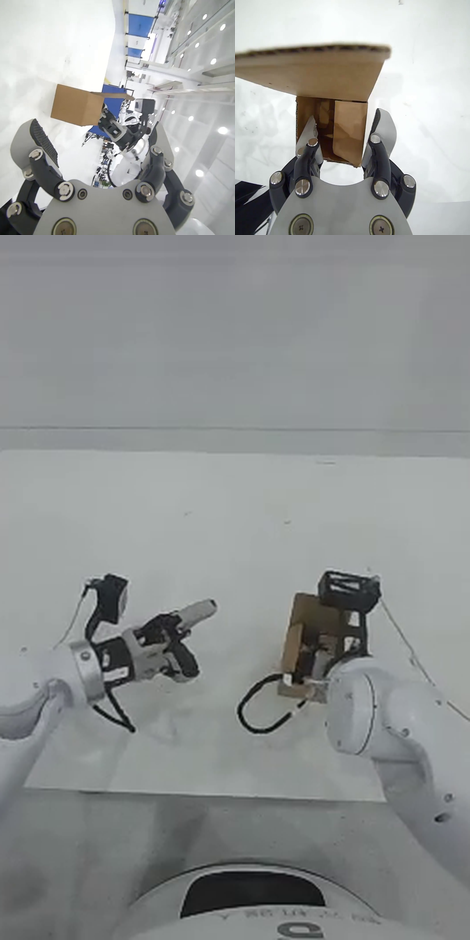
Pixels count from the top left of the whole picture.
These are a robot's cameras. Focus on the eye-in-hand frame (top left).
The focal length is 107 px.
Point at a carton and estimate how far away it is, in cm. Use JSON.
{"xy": [73, 108], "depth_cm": 23.7}
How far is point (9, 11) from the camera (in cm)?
10.6
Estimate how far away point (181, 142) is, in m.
5.921
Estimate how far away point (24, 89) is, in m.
0.163
